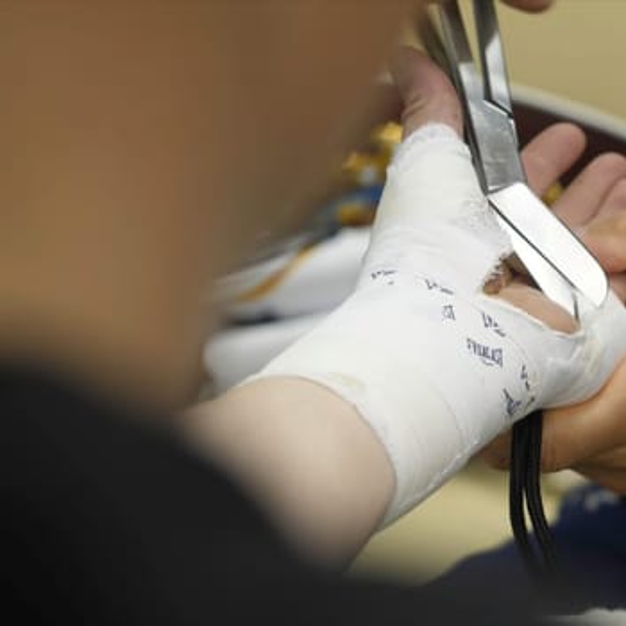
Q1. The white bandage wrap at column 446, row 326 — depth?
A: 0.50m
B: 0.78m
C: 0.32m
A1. B: 0.78m

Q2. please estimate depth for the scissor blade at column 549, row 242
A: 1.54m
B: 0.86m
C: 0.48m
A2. B: 0.86m

